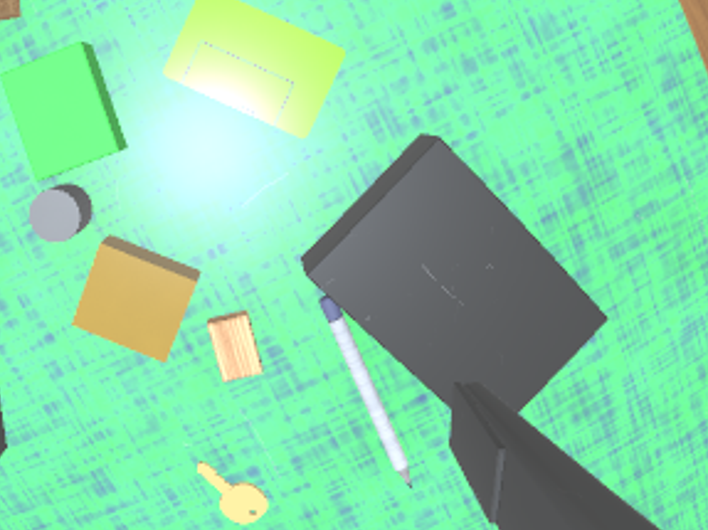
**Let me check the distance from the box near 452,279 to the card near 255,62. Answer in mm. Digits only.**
154

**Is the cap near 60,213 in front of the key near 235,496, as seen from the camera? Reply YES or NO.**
YES.

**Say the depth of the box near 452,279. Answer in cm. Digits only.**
35.7

